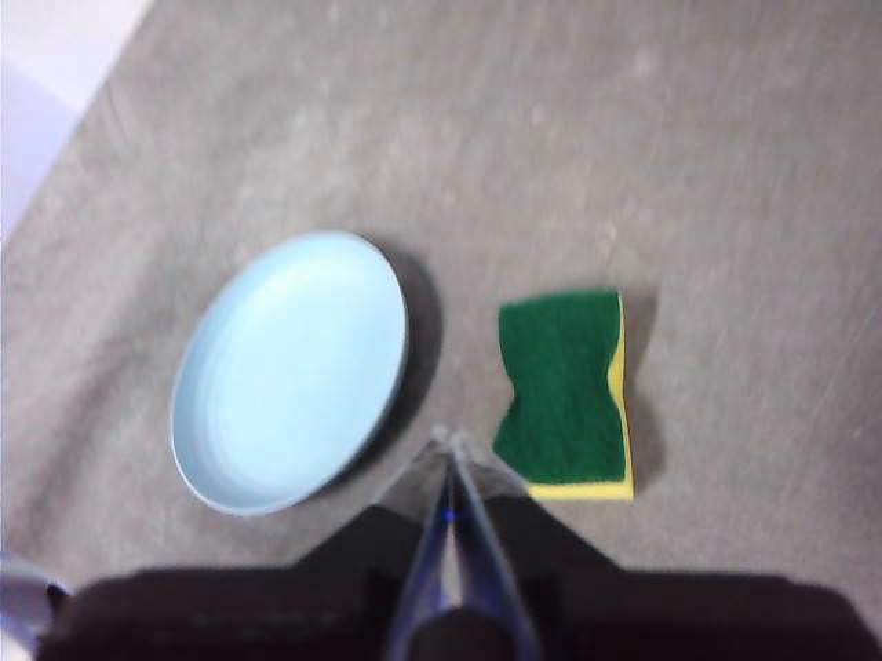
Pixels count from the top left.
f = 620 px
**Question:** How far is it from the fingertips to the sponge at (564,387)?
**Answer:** 17.8cm away.

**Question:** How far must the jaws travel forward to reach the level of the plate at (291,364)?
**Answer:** 28.7cm forward.

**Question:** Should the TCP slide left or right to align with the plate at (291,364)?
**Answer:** It's left for the plate at (291,364).

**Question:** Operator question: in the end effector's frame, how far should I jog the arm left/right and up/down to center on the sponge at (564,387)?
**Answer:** Shift 5.5cm right and 6.4cm down.

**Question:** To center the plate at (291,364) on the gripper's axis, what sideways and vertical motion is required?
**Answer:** It's 11.3cm left and 11.1cm down.

